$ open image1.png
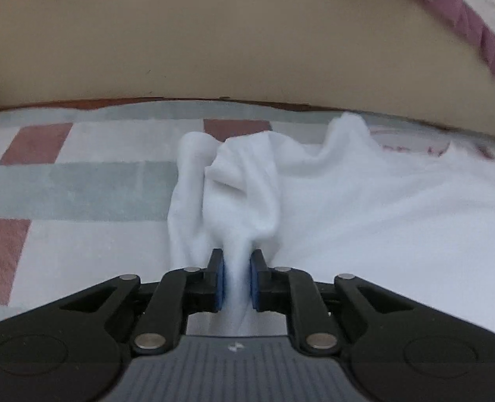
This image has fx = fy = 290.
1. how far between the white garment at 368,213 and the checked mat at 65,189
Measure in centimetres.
~23.0 centimeters
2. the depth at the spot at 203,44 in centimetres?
~27.1 centimeters
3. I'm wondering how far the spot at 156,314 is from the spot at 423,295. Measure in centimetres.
~17.6 centimeters
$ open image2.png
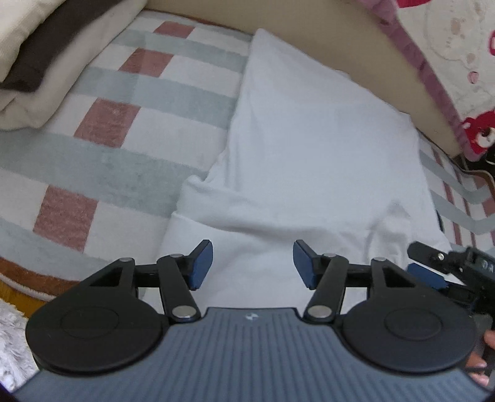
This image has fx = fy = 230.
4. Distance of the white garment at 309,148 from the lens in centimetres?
~31.3 centimeters
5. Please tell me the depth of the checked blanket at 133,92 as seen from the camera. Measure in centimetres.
~26.1 centimeters
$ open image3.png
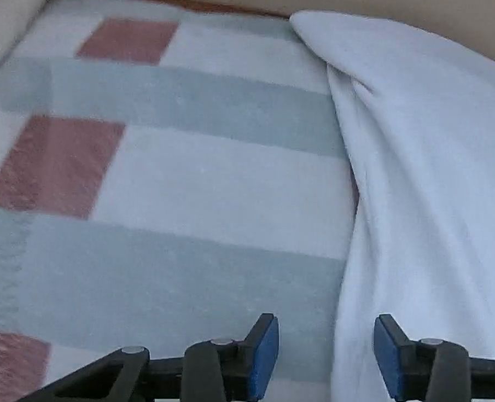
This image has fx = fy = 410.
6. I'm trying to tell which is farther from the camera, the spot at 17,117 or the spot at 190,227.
the spot at 17,117
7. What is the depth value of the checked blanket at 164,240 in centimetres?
~19.9 centimeters
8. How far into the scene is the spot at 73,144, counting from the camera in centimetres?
~23.1 centimeters
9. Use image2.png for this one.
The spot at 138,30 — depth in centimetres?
~32.4 centimeters
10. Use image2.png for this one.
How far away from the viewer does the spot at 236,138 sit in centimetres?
~27.3 centimeters
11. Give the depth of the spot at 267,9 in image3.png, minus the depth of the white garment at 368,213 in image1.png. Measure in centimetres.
14.6 centimeters
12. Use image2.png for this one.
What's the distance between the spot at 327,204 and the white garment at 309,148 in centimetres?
~8.5 centimeters
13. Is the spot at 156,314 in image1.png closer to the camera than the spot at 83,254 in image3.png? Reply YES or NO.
YES
